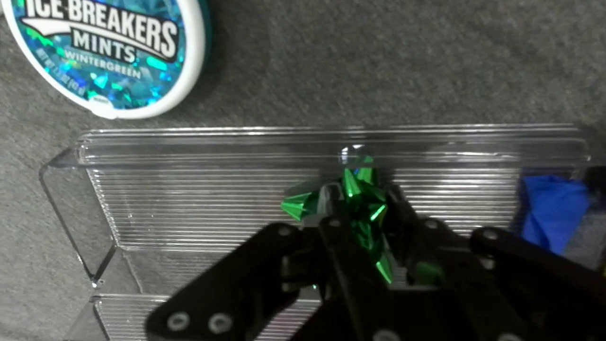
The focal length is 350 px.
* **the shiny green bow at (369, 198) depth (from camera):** 16 centimeters
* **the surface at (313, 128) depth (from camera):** 17 centimeters
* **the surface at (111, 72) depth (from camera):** 14 centimeters
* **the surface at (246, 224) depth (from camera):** 20 centimeters
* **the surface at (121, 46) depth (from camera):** 13 centimeters
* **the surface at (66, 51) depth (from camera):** 14 centimeters
